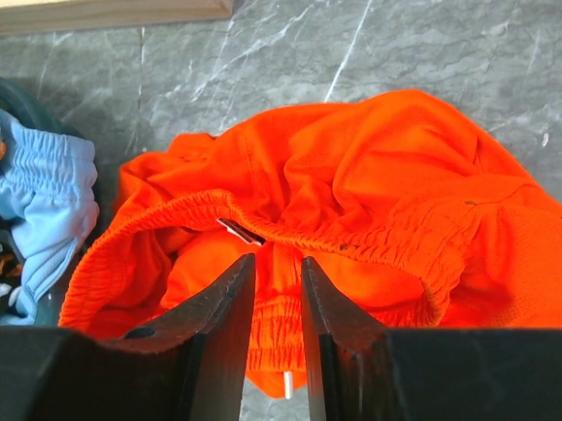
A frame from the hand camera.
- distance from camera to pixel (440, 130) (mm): 263
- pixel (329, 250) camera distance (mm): 192
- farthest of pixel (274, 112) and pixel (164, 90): pixel (164, 90)
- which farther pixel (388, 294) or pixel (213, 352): pixel (388, 294)
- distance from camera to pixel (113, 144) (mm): 378
